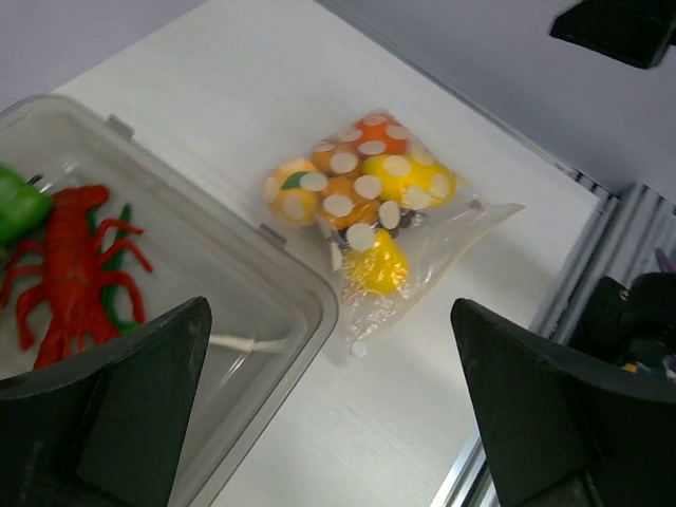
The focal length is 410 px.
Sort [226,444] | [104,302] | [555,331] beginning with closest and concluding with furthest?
[226,444] < [104,302] < [555,331]

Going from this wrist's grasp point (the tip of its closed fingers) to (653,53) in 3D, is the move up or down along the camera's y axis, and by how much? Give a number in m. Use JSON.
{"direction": "up", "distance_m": 0.144}

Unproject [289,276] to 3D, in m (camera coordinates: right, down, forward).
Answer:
(-0.053, 0.020, 0.437)

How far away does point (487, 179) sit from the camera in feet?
2.079

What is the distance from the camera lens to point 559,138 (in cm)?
71.2

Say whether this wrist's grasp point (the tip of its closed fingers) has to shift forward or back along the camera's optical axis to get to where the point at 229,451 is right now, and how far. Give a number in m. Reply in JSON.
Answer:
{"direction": "forward", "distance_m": 0.208}

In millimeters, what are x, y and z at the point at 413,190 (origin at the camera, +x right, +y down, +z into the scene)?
(80, -72, 447)

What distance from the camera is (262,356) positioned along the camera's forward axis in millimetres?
466

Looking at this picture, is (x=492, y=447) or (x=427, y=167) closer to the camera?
(x=492, y=447)

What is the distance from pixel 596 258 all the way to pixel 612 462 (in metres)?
0.643

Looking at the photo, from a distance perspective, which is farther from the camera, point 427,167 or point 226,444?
point 427,167

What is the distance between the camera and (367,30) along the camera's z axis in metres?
0.742

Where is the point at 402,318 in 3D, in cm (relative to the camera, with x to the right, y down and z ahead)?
(7.9, 7.6, 51.6)

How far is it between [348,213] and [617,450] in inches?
14.59

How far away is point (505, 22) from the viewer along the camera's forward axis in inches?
25.05

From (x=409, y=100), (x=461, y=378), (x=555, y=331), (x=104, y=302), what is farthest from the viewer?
(x=409, y=100)

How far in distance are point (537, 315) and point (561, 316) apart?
4.0 cm

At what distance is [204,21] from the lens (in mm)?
666

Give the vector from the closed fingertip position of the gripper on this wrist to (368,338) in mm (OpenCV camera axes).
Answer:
(36, 78, 347)

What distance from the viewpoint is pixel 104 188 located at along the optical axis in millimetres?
500

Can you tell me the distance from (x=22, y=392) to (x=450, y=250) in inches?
17.61

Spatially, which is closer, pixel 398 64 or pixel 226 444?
pixel 226 444

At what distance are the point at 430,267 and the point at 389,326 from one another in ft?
0.299

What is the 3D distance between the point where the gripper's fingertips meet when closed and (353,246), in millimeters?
273

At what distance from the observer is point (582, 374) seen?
0.081 metres

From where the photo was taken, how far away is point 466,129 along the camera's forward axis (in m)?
0.668

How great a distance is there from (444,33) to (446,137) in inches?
8.01
